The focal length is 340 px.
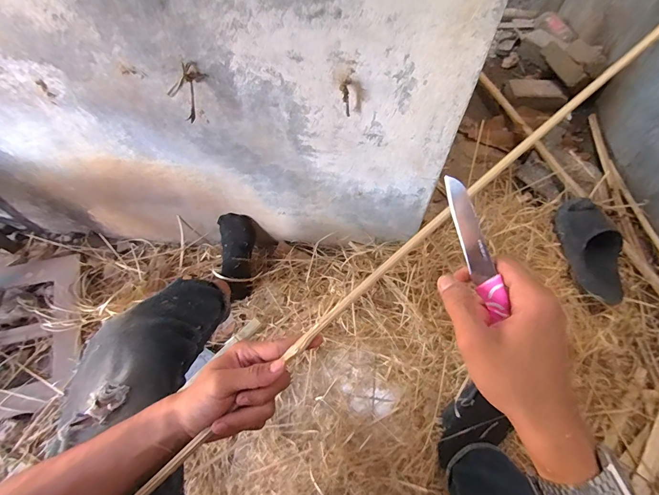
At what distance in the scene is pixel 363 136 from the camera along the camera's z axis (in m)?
0.591

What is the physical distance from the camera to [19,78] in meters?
0.567

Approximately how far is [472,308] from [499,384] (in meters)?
0.056

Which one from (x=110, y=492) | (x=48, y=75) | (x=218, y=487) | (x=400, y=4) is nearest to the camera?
(x=110, y=492)

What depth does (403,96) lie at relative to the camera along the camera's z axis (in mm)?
516

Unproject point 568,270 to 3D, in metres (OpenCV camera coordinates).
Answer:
(0.571, 0.055, 0.808)

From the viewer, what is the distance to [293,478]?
0.679 metres

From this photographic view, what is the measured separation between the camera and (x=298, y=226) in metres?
0.873

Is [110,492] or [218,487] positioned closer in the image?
[110,492]

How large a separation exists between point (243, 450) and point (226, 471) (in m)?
0.052

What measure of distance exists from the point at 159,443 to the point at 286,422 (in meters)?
0.478

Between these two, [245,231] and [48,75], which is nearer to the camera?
[48,75]

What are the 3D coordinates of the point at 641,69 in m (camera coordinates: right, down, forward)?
(0.969, -0.555, 1.051)

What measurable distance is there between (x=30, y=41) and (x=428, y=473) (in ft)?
3.368

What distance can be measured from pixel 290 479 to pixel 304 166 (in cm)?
63.0

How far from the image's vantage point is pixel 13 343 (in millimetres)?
859

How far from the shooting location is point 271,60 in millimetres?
490

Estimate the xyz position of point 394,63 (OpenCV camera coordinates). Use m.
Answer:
(0.091, -0.257, 0.473)

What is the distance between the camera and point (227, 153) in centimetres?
66.6

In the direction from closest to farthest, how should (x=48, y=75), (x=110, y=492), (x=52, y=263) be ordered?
1. (x=110, y=492)
2. (x=48, y=75)
3. (x=52, y=263)

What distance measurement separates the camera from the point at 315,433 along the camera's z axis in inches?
28.69

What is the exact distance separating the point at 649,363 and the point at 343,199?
770 mm

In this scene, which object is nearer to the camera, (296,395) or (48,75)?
(48,75)
